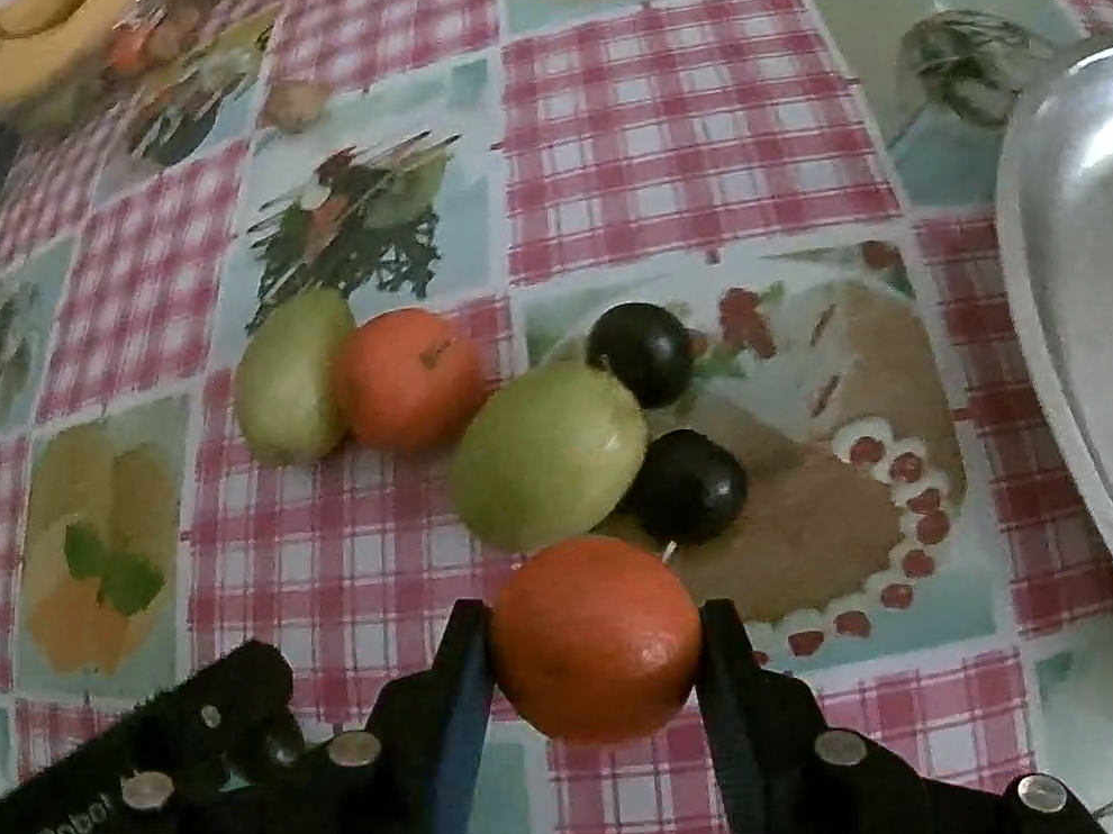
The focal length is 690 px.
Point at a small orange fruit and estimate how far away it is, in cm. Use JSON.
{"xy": [406, 373], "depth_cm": 17.0}
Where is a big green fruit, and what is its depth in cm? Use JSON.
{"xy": [543, 464], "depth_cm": 15.2}
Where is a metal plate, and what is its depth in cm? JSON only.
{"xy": [1093, 220], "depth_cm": 17.0}
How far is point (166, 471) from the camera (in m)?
0.223
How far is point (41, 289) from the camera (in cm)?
29.0
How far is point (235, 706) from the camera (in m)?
0.137
